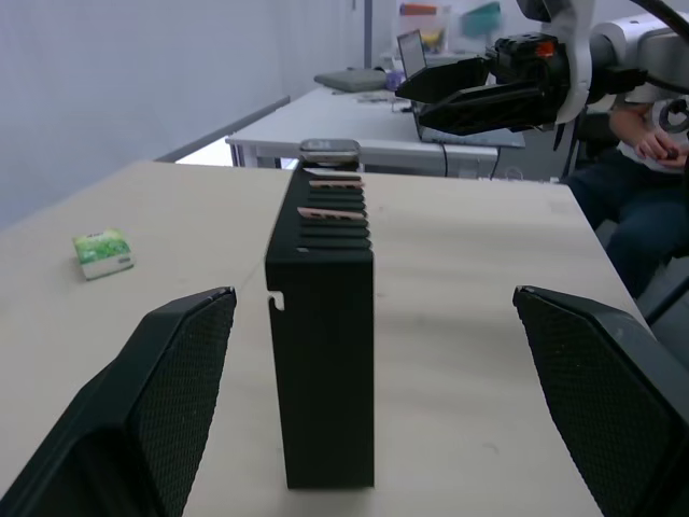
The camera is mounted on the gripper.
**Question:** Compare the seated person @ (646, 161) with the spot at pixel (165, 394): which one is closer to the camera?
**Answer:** spot at pixel (165, 394)

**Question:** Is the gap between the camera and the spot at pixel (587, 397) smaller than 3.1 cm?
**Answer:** nope

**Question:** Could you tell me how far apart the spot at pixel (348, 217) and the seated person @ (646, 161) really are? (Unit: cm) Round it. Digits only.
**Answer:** 114

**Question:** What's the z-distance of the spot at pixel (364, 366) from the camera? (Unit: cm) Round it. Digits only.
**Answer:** 20

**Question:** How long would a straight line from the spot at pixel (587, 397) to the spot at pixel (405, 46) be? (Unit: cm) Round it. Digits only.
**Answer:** 98

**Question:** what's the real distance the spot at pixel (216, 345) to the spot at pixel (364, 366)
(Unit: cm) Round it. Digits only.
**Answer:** 12

